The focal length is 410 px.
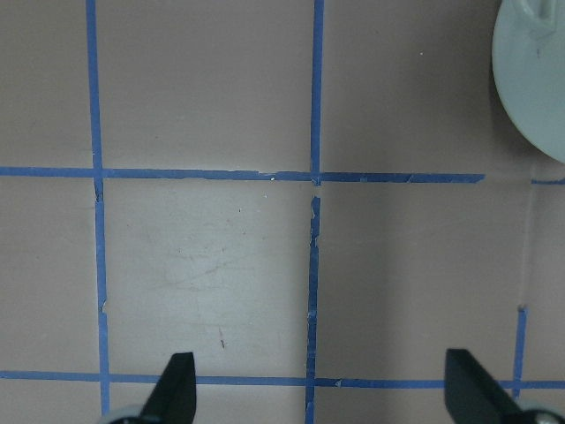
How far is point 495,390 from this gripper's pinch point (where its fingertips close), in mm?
66

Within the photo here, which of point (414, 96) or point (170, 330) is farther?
point (170, 330)

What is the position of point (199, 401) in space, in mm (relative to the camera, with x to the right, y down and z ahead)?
(-102, 223, 479)

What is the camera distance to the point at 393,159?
44.5 centimetres

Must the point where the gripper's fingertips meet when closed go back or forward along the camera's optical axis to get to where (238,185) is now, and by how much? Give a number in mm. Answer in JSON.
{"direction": "forward", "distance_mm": 290}

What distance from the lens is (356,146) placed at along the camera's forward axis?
0.444 m

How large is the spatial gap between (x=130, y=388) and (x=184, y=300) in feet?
0.411

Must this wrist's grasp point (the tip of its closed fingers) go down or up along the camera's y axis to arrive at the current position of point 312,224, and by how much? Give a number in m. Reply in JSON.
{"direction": "up", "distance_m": 0.043}

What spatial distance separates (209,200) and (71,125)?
0.556 ft

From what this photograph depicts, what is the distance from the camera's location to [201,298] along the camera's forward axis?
465mm

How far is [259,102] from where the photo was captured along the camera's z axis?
1.443ft

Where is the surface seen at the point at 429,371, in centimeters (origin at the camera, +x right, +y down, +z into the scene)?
(16.6, 18.5, 47.2)

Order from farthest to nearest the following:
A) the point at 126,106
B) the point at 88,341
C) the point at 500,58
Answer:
the point at 88,341, the point at 126,106, the point at 500,58

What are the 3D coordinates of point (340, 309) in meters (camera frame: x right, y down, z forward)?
(0.061, 0.112, 0.465)

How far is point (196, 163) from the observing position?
1.469 feet

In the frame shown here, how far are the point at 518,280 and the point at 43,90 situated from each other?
1.852 feet

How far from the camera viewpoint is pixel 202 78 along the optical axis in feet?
1.436

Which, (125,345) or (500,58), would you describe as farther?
(125,345)

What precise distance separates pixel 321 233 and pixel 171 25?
0.275 meters

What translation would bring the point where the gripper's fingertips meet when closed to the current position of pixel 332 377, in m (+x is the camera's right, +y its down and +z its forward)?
(0.042, 0.135, 0.314)

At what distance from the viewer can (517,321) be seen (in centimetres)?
46.4

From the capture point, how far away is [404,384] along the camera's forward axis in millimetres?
474

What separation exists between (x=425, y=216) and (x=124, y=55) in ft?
1.217

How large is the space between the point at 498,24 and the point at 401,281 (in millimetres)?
280

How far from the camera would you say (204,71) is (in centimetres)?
43.7

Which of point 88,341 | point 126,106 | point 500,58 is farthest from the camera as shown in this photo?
point 88,341
